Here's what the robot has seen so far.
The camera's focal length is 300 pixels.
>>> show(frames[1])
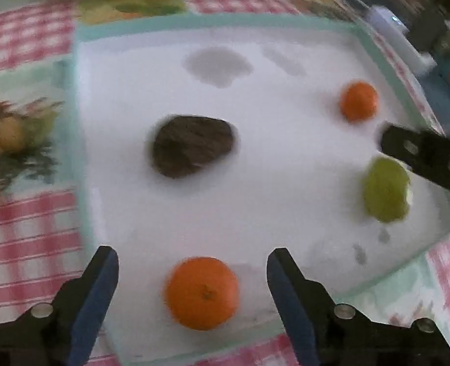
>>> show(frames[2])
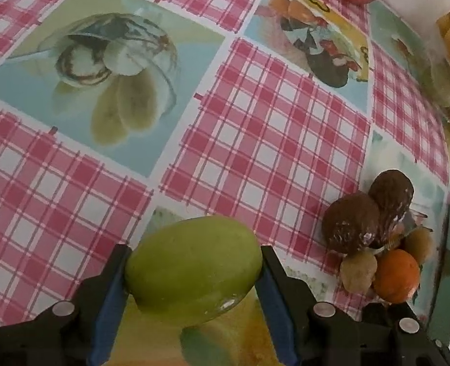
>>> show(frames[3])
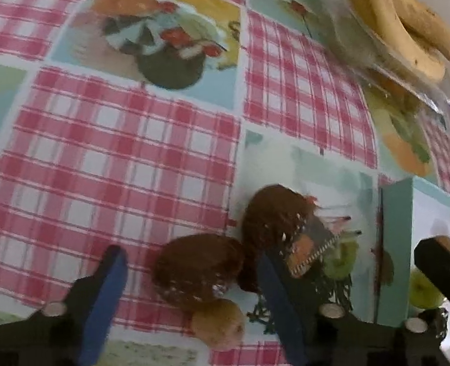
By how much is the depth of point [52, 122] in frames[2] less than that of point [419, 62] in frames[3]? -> 3.3 inches.
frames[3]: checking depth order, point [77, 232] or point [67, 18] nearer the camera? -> Point [77, 232].
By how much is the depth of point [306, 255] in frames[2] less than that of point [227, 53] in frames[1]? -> 3.1 inches.
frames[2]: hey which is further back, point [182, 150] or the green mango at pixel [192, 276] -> Point [182, 150].
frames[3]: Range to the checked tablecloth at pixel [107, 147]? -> Approx. 5.5 inches.
